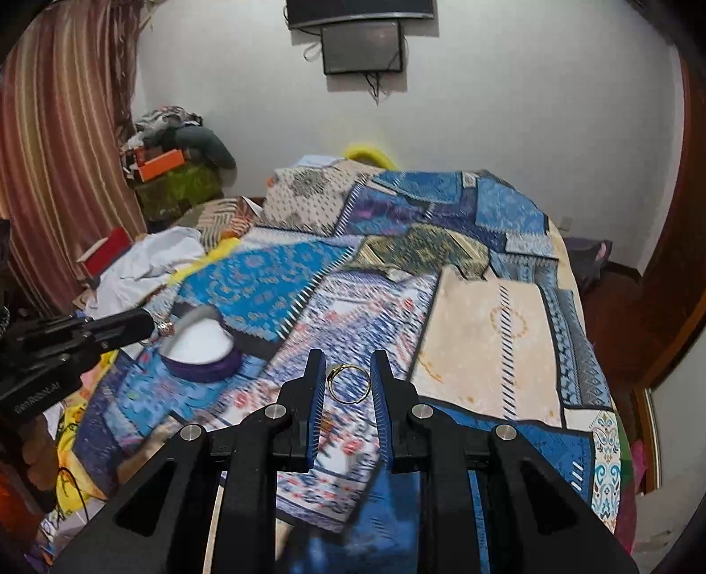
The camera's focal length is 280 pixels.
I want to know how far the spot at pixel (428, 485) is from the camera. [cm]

5.1 centimetres

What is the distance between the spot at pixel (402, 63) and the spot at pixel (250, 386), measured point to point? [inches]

55.6 inches

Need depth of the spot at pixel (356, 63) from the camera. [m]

1.013 metres

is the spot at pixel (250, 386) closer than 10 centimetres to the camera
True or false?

False

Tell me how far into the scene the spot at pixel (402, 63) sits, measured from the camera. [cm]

97.2 centimetres

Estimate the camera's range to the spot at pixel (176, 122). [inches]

47.5 inches

